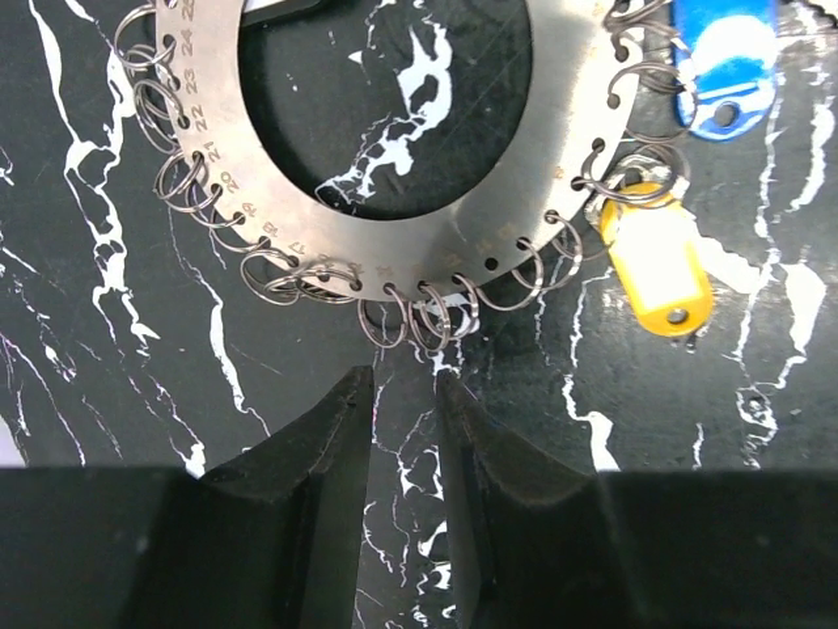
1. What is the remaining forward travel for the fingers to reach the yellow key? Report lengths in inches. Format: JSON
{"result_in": 1.0}
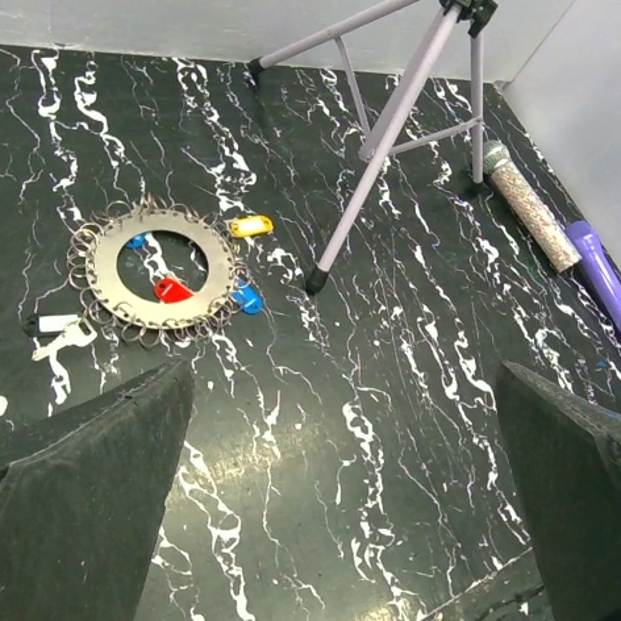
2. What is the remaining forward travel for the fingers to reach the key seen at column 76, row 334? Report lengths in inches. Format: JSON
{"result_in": 7.4}
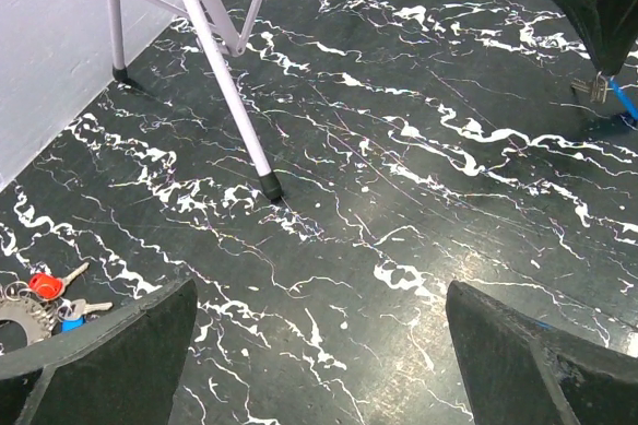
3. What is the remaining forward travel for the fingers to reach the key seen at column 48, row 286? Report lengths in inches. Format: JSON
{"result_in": 6.8}
